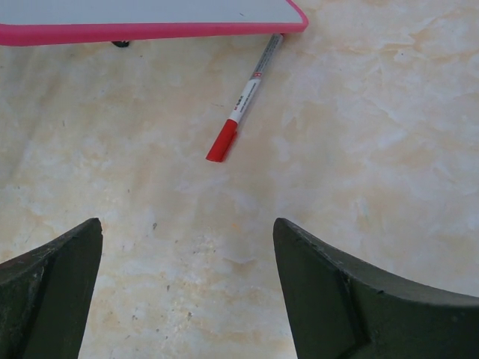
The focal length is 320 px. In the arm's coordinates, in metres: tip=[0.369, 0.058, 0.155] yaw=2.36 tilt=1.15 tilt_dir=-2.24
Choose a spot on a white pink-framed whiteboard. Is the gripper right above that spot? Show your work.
White pink-framed whiteboard: pixel (13, 22)
Going straight down, the gripper lands at: (231, 246)
Error right in the picture ≈ -0.051 m
Error up in the picture ≈ 0.070 m
Picture right, in the arm's axes = (cos(yaw), sin(yaw)) = (cos(2.36), sin(2.36)) = (-0.710, 0.704)
Picture up, in the arm's axes = (-sin(yaw), cos(yaw)) = (-0.704, -0.710)
Move = error right · picture right + error up · picture up = -0.051 · (-0.710, 0.704) + 0.070 · (-0.704, -0.710) = (-0.013, -0.086) m
Target = tip + move = (0.369, 0.058) + (-0.013, -0.086) = (0.356, -0.028) m
Distance to move = √((-0.013)² + (-0.086)²) = 0.087 m
Lined up (within 0.02 m)? 0.087 ≥ 0.02, so no
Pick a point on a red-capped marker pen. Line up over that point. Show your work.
Red-capped marker pen: pixel (224, 141)
Going straight down, the gripper lands at: (231, 246)
Error right in the picture ≈ -0.002 m
Error up in the picture ≈ 0.091 m
Picture right, in the arm's axes = (cos(yaw), sin(yaw)) = (cos(2.36), sin(2.36)) = (-0.710, 0.704)
Picture up, in the arm's axes = (-sin(yaw), cos(yaw)) = (-0.704, -0.710)
Move = error right · picture right + error up · picture up = -0.002 · (-0.710, 0.704) + 0.091 · (-0.704, -0.710) = (-0.063, -0.066) m
Target = tip + move = (0.369, 0.058) + (-0.063, -0.066) = (0.306, -0.008) m
Distance to move = √((-0.063)² + (-0.066)²) = 0.091 m
Already lined up (within 0.02 m)? 0.091 ≥ 0.02, so no
